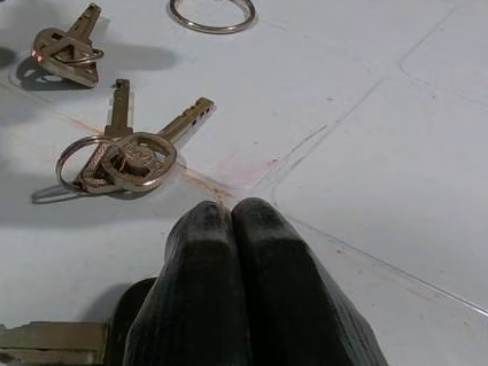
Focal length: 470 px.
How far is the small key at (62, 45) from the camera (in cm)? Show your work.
Real span ≈ 2.3 cm
Endpoints: (32, 45), (92, 45)
Apparent span = 92 - 32 = 60 px
Depth = focal length * real span / apparent span = 470 * 2.3 / 60 = 18.0 cm
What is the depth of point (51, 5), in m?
0.21
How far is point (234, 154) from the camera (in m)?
0.16
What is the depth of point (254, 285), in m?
0.07
